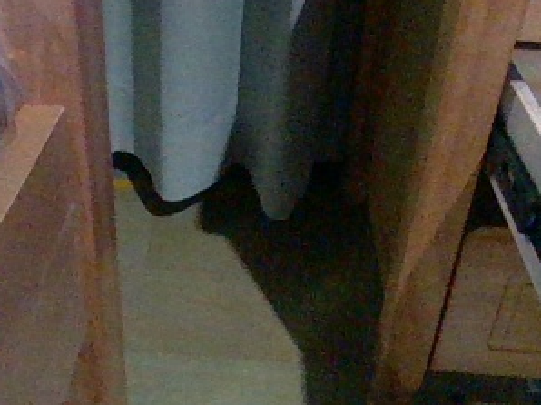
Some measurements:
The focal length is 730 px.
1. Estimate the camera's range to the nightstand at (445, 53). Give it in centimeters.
Approx. 44.7 centimeters
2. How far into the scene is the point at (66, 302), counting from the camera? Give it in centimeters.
Approx. 39.1 centimeters
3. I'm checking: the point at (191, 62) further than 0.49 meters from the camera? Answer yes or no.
Yes
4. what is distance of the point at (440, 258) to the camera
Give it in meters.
Approx. 0.537 meters
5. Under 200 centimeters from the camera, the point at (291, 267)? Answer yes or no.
Yes
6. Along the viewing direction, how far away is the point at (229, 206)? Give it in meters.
Approx. 0.915 meters
